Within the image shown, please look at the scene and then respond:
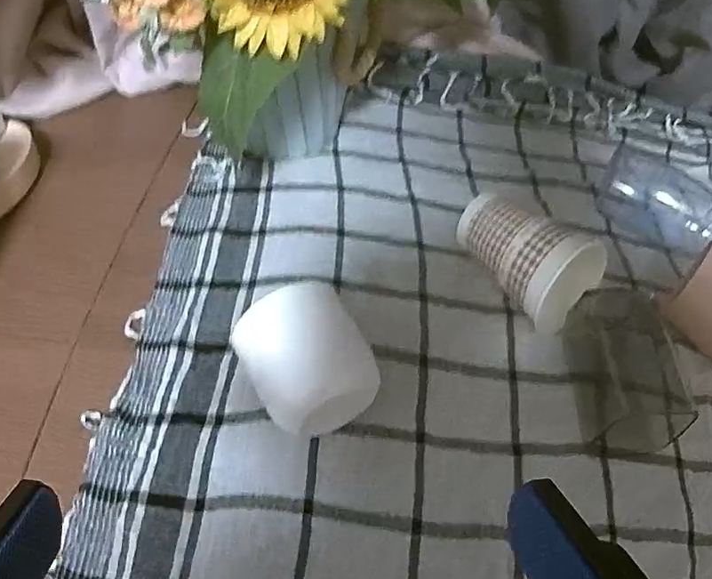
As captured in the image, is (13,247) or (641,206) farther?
(641,206)

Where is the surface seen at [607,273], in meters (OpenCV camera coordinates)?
(0.206, -0.016, 0.415)

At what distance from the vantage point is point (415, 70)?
550mm

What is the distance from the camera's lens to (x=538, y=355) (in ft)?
1.171

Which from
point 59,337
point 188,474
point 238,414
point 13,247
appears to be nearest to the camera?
point 188,474

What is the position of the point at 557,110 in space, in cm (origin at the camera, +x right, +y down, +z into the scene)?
(22.6, -19.7, 55.5)

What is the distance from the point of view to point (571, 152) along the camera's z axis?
0.524 m

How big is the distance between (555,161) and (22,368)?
1.649 ft

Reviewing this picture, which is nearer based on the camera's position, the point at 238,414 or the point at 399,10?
the point at 238,414

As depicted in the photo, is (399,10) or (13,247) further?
(399,10)

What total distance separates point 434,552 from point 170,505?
0.148 m

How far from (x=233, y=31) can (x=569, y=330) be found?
303 mm

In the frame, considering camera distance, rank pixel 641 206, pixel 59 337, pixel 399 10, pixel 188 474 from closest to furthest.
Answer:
pixel 188 474, pixel 59 337, pixel 641 206, pixel 399 10

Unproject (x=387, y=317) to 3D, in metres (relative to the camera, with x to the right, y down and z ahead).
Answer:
(0.021, 0.018, 0.371)

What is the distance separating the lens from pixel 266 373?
0.926ft

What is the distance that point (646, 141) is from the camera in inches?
21.57

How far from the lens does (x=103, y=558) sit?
0.815ft

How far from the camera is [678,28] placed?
1.508 feet

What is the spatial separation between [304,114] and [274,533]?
33.1 centimetres

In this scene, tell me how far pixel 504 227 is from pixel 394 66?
274 millimetres

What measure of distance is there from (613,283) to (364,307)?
0.207 meters

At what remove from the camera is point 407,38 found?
21.59 inches

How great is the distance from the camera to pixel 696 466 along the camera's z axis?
0.999ft
